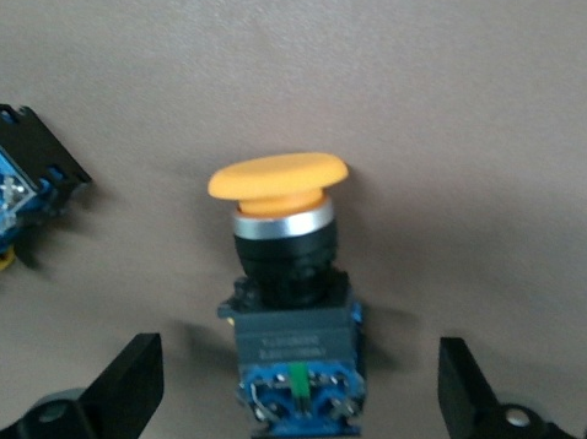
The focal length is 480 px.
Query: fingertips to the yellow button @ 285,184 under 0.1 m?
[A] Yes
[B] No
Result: [A]
